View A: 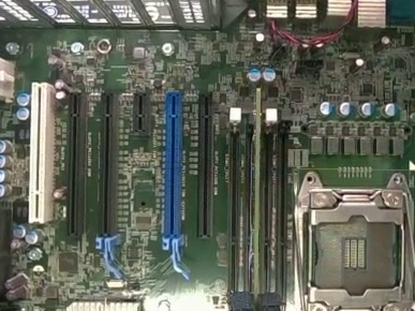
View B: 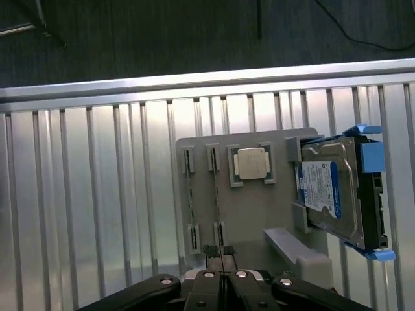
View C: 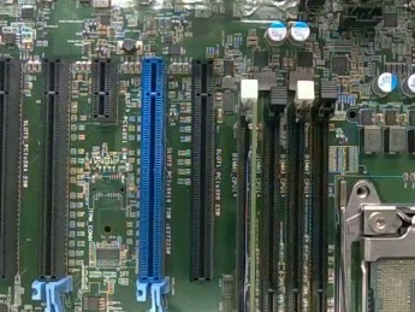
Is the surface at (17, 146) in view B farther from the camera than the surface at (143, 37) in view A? Yes
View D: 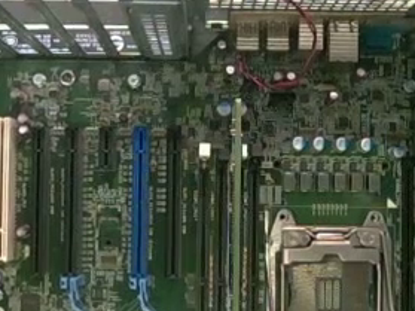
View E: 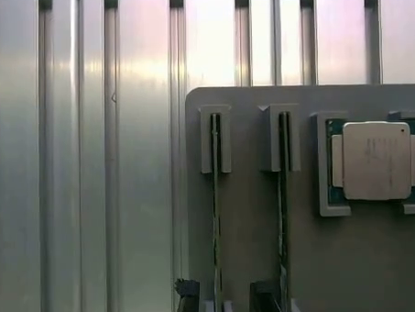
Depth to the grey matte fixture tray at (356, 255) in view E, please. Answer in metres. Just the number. 0.209
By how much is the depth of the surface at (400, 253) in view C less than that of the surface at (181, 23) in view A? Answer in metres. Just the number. 0.070
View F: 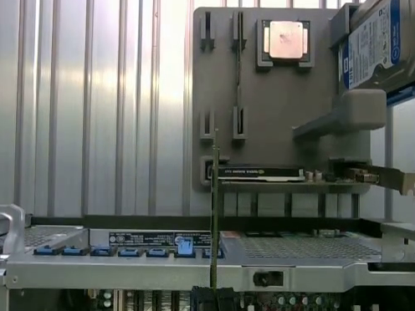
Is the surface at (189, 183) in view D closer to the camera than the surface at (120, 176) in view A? No
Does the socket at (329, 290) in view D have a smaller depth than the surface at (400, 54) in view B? Yes
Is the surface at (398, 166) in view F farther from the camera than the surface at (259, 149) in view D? Yes
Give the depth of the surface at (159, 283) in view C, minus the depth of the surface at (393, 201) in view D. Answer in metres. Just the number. -0.170
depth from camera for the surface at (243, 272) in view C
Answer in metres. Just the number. 0.198
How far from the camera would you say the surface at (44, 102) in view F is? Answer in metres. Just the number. 0.386
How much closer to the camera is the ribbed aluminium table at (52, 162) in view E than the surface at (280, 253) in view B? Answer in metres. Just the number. 0.079
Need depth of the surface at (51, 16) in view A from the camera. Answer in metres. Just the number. 0.259
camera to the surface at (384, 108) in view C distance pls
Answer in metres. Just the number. 0.200
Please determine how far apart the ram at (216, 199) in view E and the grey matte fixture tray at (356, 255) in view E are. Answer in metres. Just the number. 0.090
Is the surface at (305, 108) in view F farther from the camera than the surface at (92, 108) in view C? Yes
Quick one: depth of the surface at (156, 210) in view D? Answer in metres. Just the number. 0.357
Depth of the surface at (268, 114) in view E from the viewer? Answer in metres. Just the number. 0.194
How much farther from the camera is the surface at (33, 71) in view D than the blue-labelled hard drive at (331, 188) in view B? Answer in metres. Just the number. 0.096
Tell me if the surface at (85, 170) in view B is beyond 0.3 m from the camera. Yes
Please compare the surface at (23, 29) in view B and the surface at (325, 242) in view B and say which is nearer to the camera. surface at (325, 242) in view B
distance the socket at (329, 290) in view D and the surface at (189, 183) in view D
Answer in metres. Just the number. 0.107
